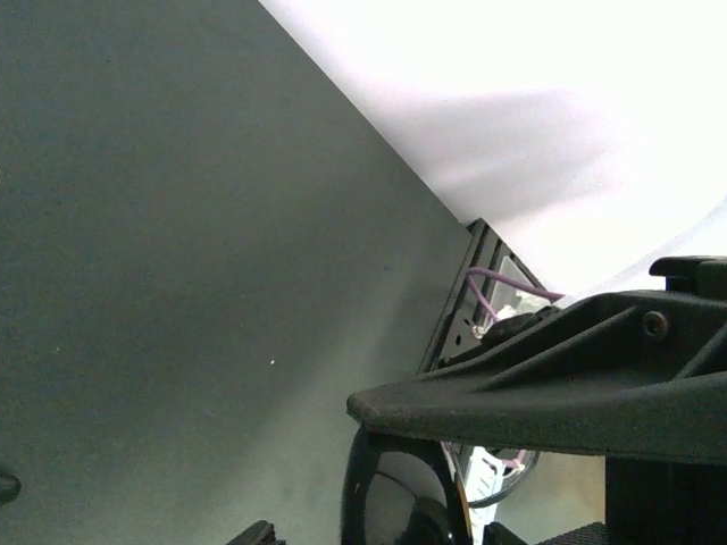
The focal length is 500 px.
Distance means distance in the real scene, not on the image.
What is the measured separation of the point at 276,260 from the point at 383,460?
0.35 meters

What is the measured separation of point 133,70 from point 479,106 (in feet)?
1.33

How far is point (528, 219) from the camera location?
0.70 metres

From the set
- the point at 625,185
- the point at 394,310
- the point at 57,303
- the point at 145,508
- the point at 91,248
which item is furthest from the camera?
the point at 625,185

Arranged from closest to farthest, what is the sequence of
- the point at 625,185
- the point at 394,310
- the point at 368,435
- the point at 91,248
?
the point at 368,435
the point at 91,248
the point at 394,310
the point at 625,185

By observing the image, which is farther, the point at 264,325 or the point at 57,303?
the point at 264,325

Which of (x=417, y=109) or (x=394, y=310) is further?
(x=417, y=109)

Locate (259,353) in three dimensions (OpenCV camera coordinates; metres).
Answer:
(-0.078, 0.061, 0.373)

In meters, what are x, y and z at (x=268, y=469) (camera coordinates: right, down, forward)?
(-0.064, 0.133, 0.335)

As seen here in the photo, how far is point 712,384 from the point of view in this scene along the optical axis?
8.0cm

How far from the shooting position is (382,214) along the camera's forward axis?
0.56m

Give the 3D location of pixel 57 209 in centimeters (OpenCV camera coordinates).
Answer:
(-19.8, -4.1, 32.5)

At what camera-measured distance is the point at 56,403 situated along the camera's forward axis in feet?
0.90

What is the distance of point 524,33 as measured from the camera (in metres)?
0.57

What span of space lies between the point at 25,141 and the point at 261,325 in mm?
201

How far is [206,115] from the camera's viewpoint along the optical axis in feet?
1.50

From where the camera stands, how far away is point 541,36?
0.56 metres

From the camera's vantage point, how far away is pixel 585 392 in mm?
97

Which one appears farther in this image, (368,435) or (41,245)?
(41,245)

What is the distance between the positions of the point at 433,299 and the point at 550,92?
294 millimetres

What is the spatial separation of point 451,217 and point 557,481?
347 millimetres

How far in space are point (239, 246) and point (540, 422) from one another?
350 millimetres

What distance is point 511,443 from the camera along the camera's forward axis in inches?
3.56
